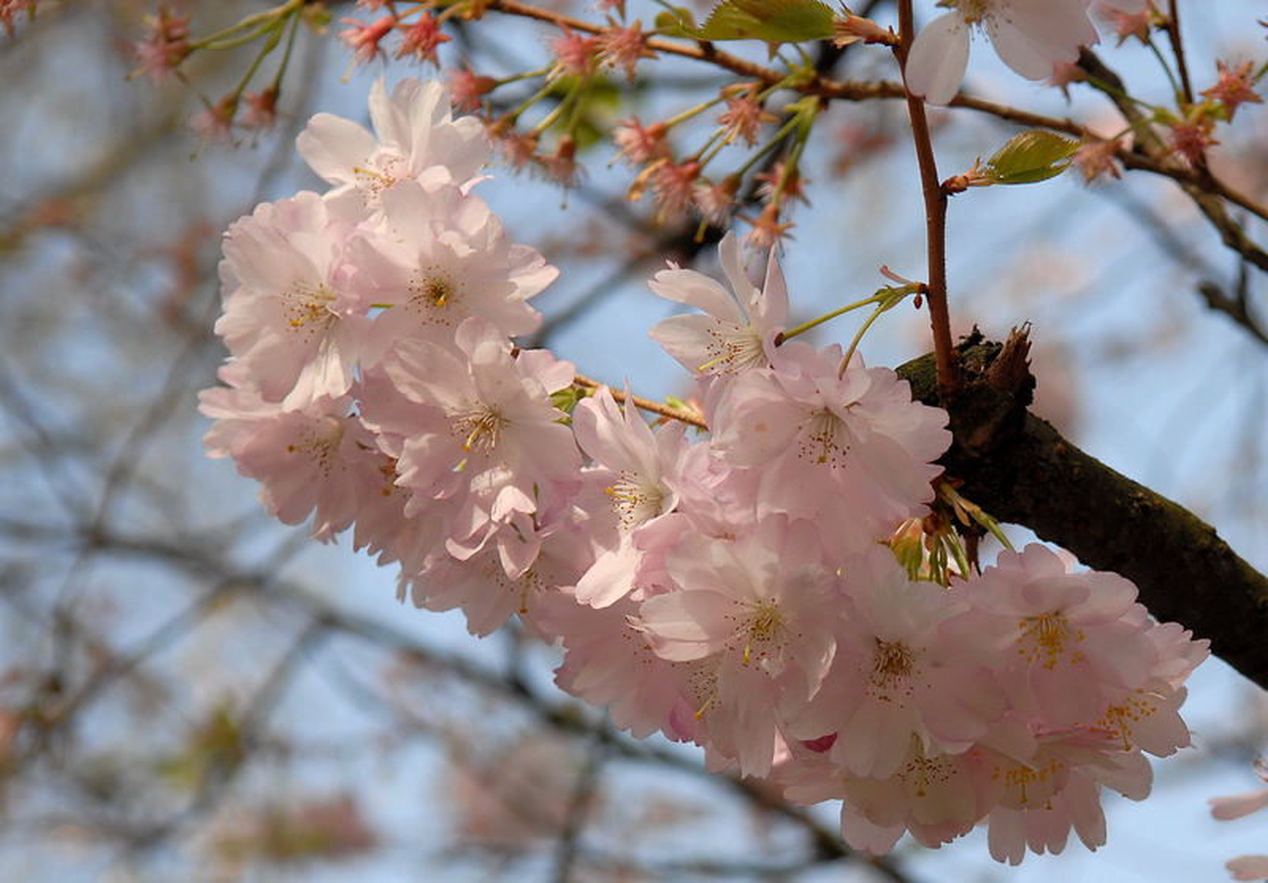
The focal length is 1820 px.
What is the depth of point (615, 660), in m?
0.333
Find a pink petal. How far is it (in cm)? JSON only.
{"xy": [939, 59], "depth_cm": 29.1}
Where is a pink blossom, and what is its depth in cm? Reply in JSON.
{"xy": [748, 631], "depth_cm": 30.6}
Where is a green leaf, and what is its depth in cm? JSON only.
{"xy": [1031, 157], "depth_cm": 30.0}
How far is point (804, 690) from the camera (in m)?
0.307
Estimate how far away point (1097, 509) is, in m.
0.342
